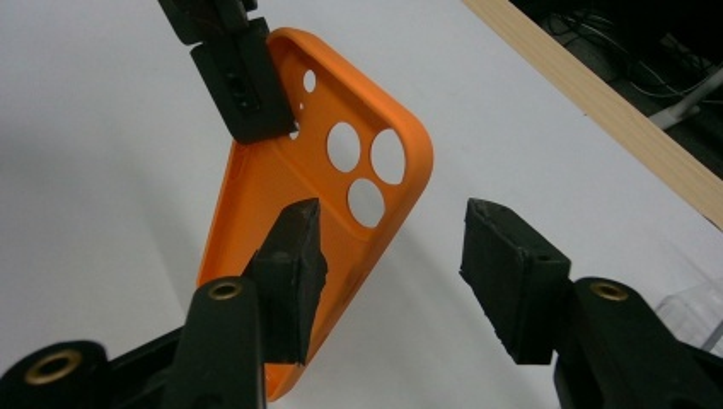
Measured from the camera, the orange silicone phone case @ (319, 183) is 5.2 inches away.
Out of the white paper sheet @ (94, 145) and the spot at (60, 375), closest to the camera is the spot at (60, 375).
Given the spot at (258, 60) and the spot at (623, 193), the farther one from the lens is the spot at (623, 193).
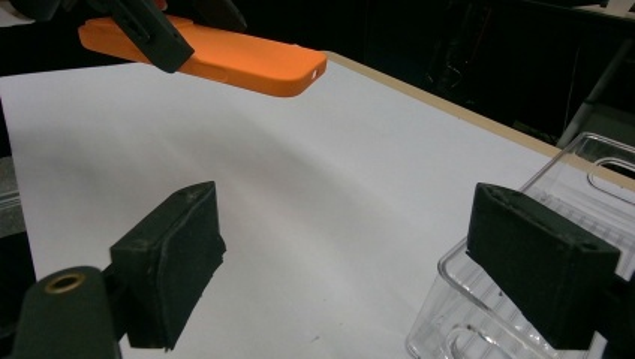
Measured from the camera, the spot at (529, 301) is 3.0 inches away.
Out of the spot at (102, 112) and the tray @ (488, 293), closest to the camera is the tray @ (488, 293).
Given the spot at (584, 180) and the spot at (592, 36), the farther one from the lens is the spot at (592, 36).
